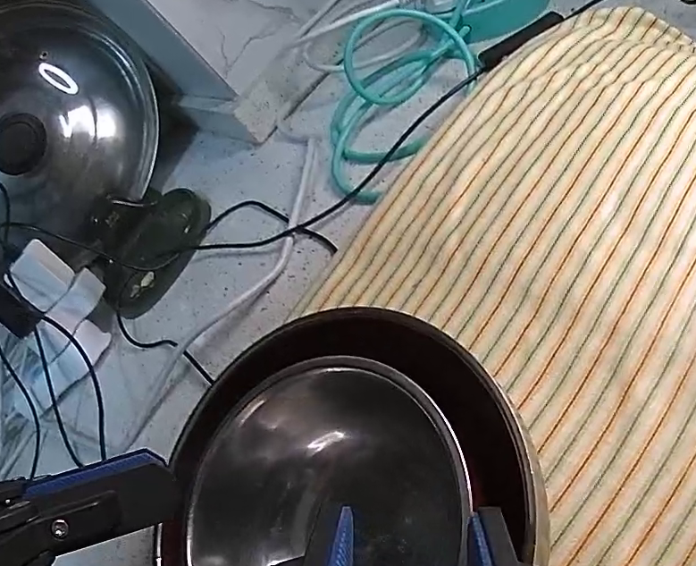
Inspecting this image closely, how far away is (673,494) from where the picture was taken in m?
0.152

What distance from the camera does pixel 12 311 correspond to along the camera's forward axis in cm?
43.1

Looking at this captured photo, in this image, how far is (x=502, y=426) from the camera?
0.434 feet

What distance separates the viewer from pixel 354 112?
0.439 meters

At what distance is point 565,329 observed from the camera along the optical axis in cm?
20.9

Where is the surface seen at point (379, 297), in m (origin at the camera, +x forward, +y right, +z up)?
(0.273, 0.015, -0.007)

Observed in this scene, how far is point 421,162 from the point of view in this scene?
300mm

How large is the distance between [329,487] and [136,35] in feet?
1.581

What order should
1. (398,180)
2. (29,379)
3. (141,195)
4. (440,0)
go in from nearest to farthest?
1. (398,180)
2. (440,0)
3. (29,379)
4. (141,195)

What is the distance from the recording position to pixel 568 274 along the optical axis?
0.220 metres

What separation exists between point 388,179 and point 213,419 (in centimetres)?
22.5

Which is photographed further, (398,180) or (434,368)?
(398,180)

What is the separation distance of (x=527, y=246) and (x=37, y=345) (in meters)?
0.419

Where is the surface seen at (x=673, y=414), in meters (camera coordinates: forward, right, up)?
(0.166, 0.114, -0.043)

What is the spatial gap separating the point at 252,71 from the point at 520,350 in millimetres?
374

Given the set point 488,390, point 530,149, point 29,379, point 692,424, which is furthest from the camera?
point 29,379

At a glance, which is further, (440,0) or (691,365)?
(440,0)

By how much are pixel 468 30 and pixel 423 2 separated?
0.140 feet

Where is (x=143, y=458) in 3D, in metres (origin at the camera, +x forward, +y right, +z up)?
(0.160, -0.066, -0.052)

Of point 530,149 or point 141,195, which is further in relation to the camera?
point 141,195

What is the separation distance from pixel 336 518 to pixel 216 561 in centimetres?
9.7

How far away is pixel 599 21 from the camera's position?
1.005 ft

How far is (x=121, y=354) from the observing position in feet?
1.445
